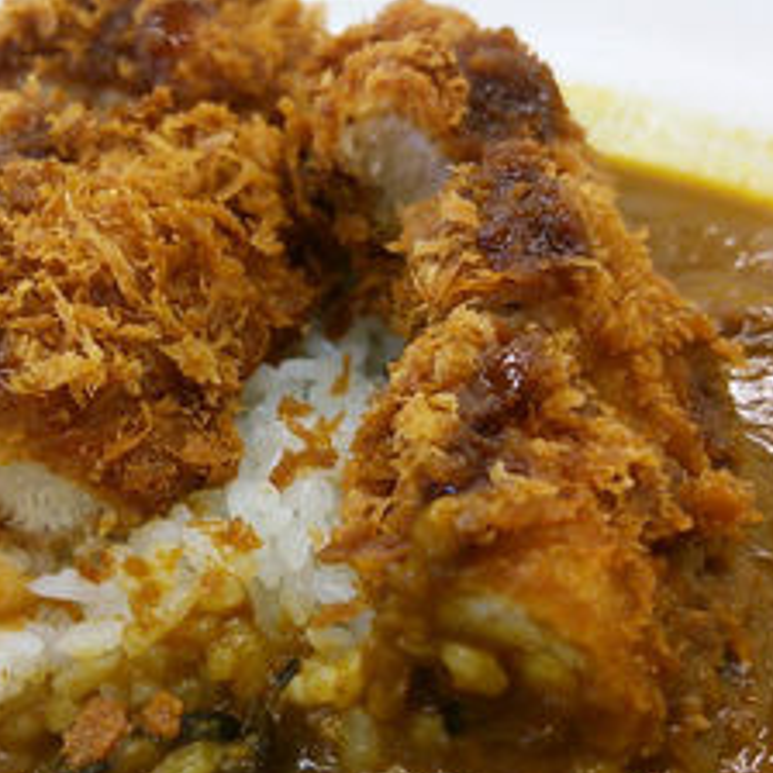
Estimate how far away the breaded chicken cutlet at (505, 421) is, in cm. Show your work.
Endpoints: (510, 32), (548, 721)
Real span ≈ 10.7 cm
Apparent span = sqrt((548 - 510)^2 + (721 - 32)^2) = 690 px
Focal length ≈ 1200 px
Distance from the camera = focal length * real span / apparent span = 1200 * 10.7 / 690 = 18.6 cm
